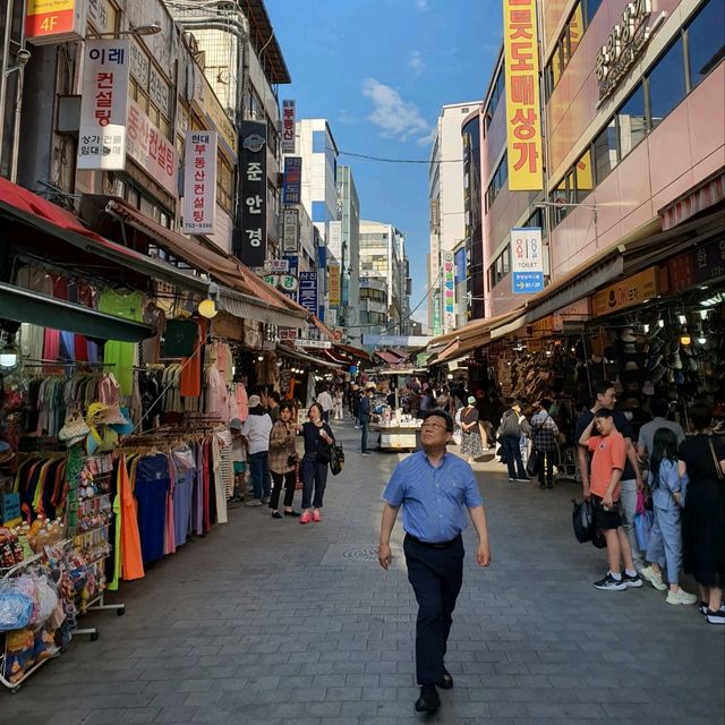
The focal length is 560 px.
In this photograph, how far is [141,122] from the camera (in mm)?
10531

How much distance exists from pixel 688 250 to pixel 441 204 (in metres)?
52.2

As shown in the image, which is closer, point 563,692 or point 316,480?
point 563,692

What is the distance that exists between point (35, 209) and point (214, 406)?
3.82 m

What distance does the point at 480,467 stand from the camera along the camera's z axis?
1392 centimetres

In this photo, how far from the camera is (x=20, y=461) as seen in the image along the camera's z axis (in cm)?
507

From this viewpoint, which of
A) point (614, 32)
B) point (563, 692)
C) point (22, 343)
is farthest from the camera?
point (614, 32)

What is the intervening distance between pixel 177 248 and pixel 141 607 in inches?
158

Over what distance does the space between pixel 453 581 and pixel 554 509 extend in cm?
619

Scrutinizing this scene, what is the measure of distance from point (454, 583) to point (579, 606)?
7.09ft

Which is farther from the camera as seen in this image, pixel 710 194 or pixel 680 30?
pixel 680 30

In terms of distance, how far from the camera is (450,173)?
54.6m

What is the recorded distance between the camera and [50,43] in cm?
756

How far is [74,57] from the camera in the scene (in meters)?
8.77

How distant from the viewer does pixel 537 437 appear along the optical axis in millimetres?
10688

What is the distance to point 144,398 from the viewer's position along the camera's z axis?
7.46 meters

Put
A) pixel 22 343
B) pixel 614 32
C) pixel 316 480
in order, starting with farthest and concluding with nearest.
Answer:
pixel 614 32, pixel 316 480, pixel 22 343

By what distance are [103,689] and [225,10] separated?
20531mm

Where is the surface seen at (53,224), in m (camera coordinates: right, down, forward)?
(-2.36, -1.05, 4.31)

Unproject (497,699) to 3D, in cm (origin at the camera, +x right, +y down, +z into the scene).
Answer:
(85, 211, 352)

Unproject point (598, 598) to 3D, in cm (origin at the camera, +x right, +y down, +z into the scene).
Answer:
(219, 219, 521)

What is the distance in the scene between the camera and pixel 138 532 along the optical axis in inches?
223

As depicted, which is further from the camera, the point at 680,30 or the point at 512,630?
the point at 680,30
